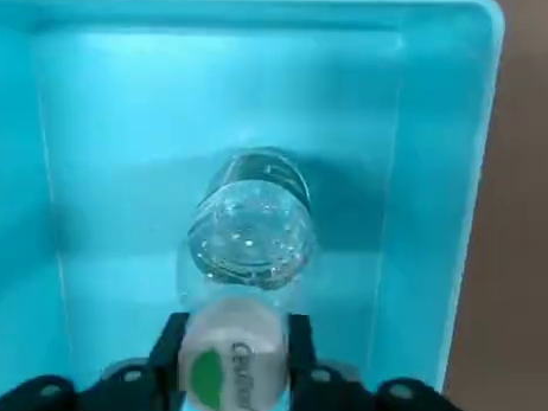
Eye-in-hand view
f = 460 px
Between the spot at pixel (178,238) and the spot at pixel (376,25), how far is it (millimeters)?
roughly 180 millimeters
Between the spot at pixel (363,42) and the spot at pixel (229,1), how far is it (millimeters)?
roughly 116 millimeters
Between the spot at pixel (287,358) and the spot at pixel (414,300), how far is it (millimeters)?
roughly 146 millimeters
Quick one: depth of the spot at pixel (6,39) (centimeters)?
23.7 centimeters or so.
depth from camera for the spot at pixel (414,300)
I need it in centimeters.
Close to 25.7 centimeters.
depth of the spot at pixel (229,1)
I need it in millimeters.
Depth: 175 millimeters.
